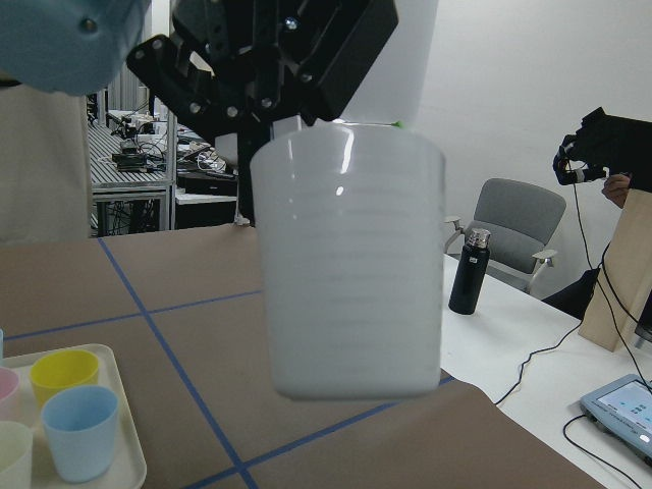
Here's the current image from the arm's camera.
**How far into the scene is the surface at 48,178, counting from the camera in cm?**
155.5 cm

**How far off is the surface at 433,447 from whoever took this picture in cm?**
64.7 cm

**Where along the depth axis is the surface at 32,358, counting from the camera in cm?**
70.4 cm

**Could you estimate how far the surface at 76,172 is from the camera in cm?**
158.1 cm

**Tell me the distance between the camera and the surface at 366,427. [cm]**
66.7 cm

**is the surface at 85,308 closer than 59 cm to the camera
(Y/N)**
N

